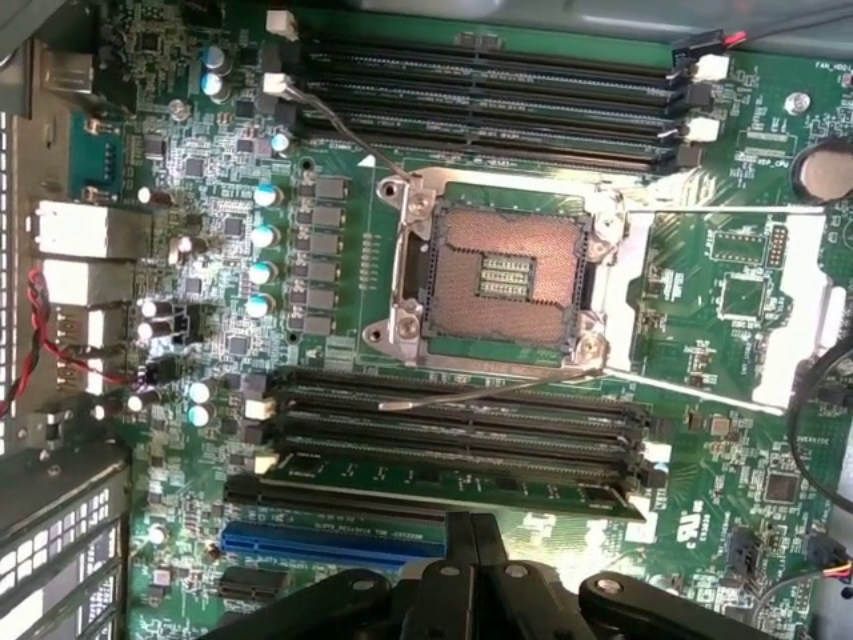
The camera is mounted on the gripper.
Input: Camera-to-empty processor socket range, in cm? Reply in plain English.
Output: The empty processor socket sits about 20.2 cm away.
Input: Let me know the depth of the ram. Measure in cm. Reply in plain English.
Output: Estimated at 19.6 cm.
Input: Tell me if the empty processor socket is wider than 3 cm. Return a boolean.
Output: true
